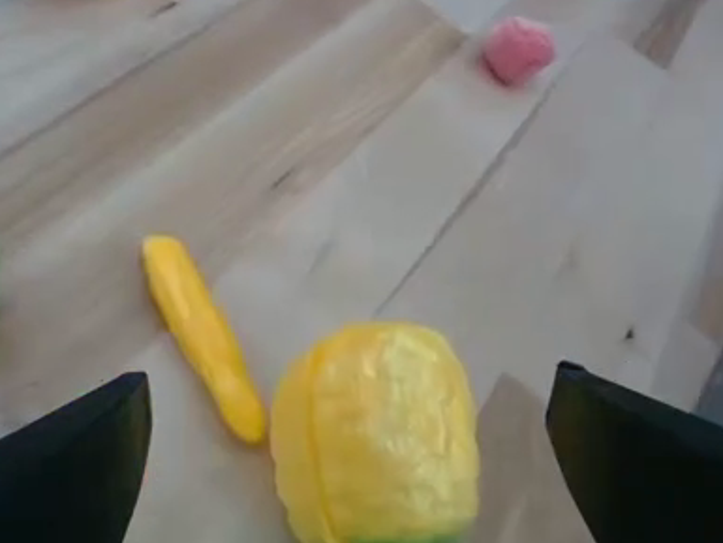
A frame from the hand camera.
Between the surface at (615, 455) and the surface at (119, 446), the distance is seventy-two millimetres.
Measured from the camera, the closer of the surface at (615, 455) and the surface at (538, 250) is the surface at (615, 455).
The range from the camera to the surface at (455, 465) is one hundred thirty millimetres.
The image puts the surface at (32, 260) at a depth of one hundred sixty-three millimetres.
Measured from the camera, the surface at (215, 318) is one hundred sixty-four millimetres away.
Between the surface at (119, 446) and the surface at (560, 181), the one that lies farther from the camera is the surface at (560, 181).
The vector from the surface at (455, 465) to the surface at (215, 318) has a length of seventy-four millimetres.
